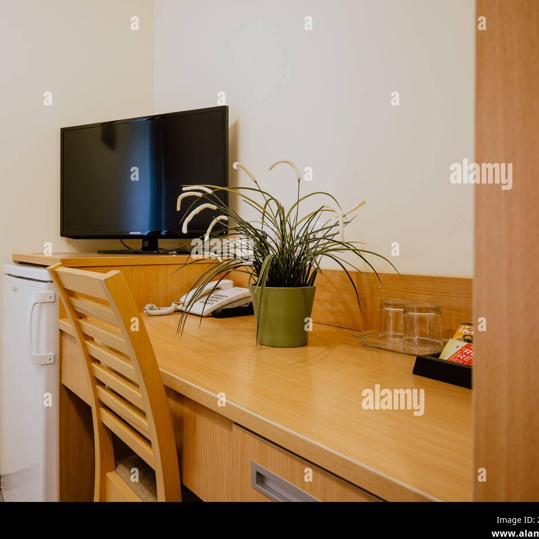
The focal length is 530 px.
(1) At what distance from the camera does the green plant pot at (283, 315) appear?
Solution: About 1162 millimeters
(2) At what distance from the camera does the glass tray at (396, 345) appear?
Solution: About 1155 millimeters
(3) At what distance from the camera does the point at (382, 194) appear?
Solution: About 1359 millimeters
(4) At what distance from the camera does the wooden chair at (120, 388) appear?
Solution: About 1008 millimeters
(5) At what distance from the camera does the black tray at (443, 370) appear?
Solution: About 930 millimeters
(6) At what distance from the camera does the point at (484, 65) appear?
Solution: About 489 millimeters
